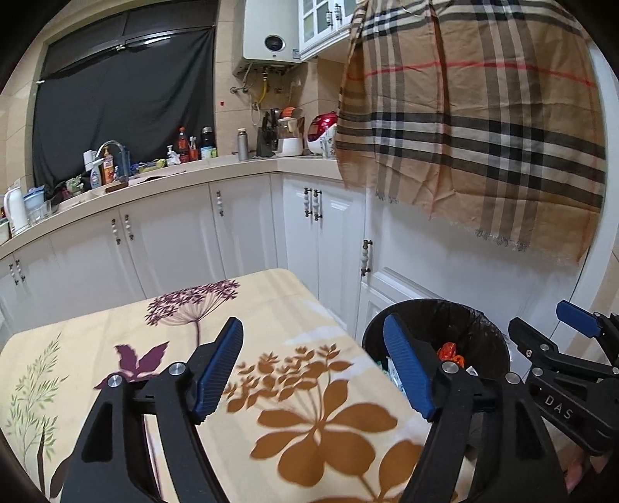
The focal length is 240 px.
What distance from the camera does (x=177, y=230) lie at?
0.949m

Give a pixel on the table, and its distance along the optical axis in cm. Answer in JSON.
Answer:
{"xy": [271, 387], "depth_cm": 21.5}

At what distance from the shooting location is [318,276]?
1056 millimetres

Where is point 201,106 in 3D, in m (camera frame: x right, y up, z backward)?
(-0.756, 1.038, -1.229)

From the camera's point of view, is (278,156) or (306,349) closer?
(306,349)

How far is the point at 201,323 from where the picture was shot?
0.997ft

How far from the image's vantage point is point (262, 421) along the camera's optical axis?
0.180 m

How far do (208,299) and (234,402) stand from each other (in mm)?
199

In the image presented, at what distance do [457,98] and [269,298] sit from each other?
0.479 m

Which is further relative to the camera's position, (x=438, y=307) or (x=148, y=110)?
(x=148, y=110)

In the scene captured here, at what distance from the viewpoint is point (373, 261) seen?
71.2 cm

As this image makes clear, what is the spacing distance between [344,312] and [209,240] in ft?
2.293

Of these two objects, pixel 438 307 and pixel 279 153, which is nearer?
pixel 438 307

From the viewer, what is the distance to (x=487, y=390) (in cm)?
5.9

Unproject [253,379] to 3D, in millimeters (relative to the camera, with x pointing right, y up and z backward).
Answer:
(-63, -128, -225)

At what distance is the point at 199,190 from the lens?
93.8cm

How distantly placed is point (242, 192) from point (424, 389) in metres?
1.110

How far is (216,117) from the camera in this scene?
1.286m
